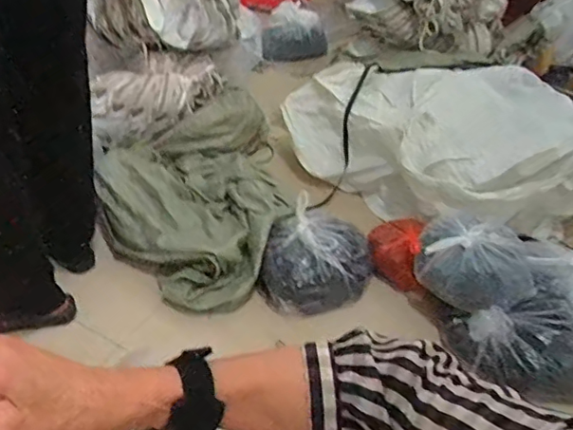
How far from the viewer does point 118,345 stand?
1086 mm

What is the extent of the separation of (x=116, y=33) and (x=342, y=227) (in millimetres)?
925

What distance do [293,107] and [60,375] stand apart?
4.193 ft

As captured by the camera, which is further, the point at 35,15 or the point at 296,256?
the point at 296,256

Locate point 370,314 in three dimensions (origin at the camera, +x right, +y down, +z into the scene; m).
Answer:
(0.185, 0.220, 1.168)

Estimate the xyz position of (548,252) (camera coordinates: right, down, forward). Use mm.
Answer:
(562, 79, 1130)

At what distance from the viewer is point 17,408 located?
0.986 feet

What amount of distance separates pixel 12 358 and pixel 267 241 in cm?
88.9

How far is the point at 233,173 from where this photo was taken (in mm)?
1492

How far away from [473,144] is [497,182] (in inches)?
4.33

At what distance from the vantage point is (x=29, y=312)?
3.490 ft

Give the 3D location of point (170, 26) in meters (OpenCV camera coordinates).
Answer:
(-0.356, -0.579, 1.630)

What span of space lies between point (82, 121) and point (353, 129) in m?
0.679

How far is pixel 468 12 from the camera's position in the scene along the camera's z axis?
60.77 inches

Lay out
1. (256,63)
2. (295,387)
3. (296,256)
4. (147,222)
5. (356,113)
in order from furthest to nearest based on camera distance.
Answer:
(256,63) > (356,113) > (147,222) > (296,256) > (295,387)

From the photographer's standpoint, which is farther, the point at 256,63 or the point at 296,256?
the point at 256,63

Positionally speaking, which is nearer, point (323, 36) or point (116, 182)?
point (116, 182)

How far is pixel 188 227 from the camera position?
1261mm

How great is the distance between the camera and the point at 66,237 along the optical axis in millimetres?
1134

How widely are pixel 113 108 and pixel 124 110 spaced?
0.105 feet

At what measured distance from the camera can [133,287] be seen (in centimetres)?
122.8

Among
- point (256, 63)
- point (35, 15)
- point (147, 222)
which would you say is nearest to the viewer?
point (35, 15)

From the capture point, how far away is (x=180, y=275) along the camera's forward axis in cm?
119.8
